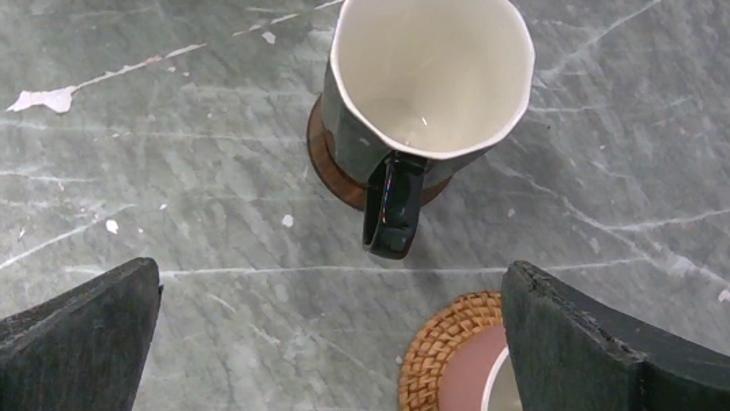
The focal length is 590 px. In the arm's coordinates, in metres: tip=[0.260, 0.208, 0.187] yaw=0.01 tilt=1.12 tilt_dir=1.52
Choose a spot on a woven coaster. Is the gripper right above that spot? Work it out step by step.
Woven coaster: pixel (471, 313)
Going straight down, the gripper lands at: (303, 315)
Gap right in the image ≈ 0.092 m
Gap up in the image ≈ 0.002 m
Image right, in the arm's axes = (cos(yaw), sin(yaw)) = (cos(0.01), sin(0.01)) = (1.000, 0.010)
Image up, in the arm's axes = (-sin(yaw), cos(yaw)) = (-0.010, 1.000)
Move = gap right * image right + gap up * image up = 0.092 * (1.000, 0.010) + 0.002 * (-0.010, 1.000) = (0.092, 0.003) m
New position = tip + move = (0.260, 0.208) + (0.092, 0.003) = (0.352, 0.211) m
Distance to move = sqrt(0.092^2 + 0.003^2) = 0.092 m
Lined up (within 0.02 m)? 0.092 >= 0.02, so no
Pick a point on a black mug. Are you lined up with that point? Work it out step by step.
Black mug: pixel (431, 53)
Going straight down, the gripper lands at: (303, 315)
Gap right in the image ≈ 0.057 m
Gap up in the image ≈ 0.123 m
Image right, in the arm's axes = (cos(yaw), sin(yaw)) = (cos(0.01), sin(0.01)) = (1.000, 0.010)
Image up, in the arm's axes = (-sin(yaw), cos(yaw)) = (-0.010, 1.000)
Move = gap right * image right + gap up * image up = 0.057 * (1.000, 0.010) + 0.123 * (-0.010, 1.000) = (0.056, 0.124) m
New position = tip + move = (0.260, 0.208) + (0.056, 0.124) = (0.316, 0.332) m
Distance to move = sqrt(0.056^2 + 0.124^2) = 0.136 m
Lined up (within 0.02 m)? 0.136 >= 0.02, so no
